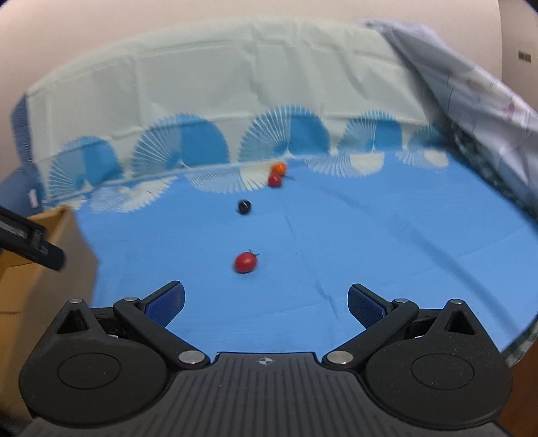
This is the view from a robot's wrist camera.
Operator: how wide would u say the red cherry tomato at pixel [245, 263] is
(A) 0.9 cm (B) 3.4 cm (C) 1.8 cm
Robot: B
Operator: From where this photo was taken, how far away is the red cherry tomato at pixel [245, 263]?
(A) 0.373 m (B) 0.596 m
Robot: A
